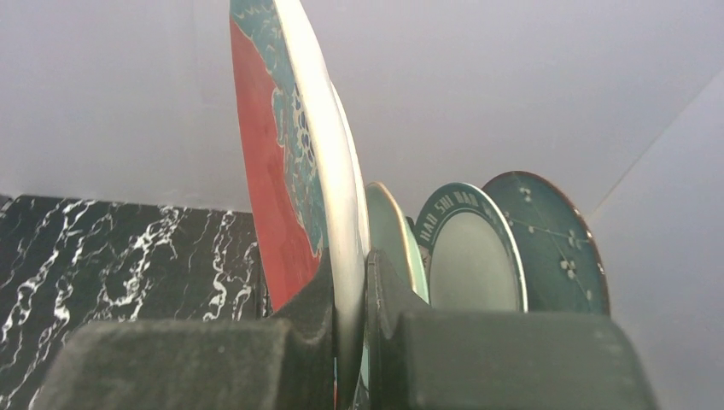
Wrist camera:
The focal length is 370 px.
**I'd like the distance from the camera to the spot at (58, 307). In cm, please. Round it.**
55

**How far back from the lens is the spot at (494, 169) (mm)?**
707

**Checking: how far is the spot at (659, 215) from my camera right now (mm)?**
645

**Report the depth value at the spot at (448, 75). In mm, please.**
569

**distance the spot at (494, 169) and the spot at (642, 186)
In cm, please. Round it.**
27

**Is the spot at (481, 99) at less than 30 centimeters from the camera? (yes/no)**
no

